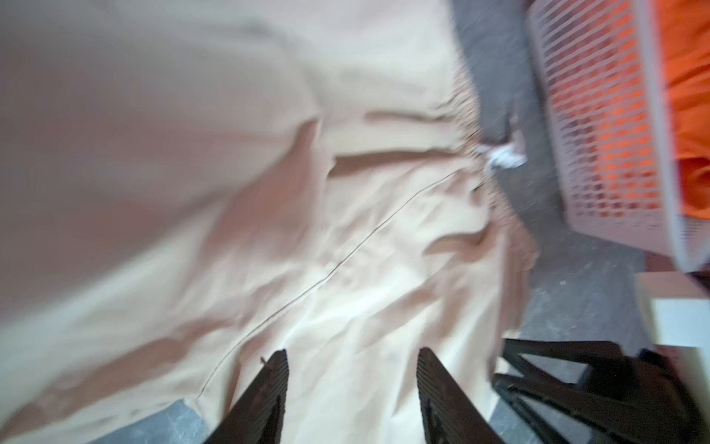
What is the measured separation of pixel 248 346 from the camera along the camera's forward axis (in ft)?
0.554

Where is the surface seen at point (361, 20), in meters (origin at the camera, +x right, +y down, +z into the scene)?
(0.007, -0.155, 0.206)

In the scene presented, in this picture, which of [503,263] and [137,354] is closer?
[137,354]

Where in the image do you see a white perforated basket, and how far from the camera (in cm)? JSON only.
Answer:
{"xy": [599, 134], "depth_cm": 27.4}

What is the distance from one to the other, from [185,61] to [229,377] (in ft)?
0.635

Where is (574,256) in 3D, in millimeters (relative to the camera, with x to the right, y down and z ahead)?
(316, 48, 355)

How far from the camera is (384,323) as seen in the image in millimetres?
190

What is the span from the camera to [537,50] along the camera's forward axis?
0.311m

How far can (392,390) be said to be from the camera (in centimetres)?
19.3

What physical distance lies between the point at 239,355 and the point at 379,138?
0.183 m

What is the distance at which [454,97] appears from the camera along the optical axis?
0.256m

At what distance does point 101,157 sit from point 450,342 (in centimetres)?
25.7

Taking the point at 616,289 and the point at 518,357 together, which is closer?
the point at 518,357

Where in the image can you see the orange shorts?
(688, 77)

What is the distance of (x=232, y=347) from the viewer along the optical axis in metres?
0.166

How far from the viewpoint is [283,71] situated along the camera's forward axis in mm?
183

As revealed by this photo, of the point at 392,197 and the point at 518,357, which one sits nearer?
the point at 392,197

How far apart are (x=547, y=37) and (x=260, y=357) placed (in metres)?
0.431

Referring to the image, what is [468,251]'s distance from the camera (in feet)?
0.701
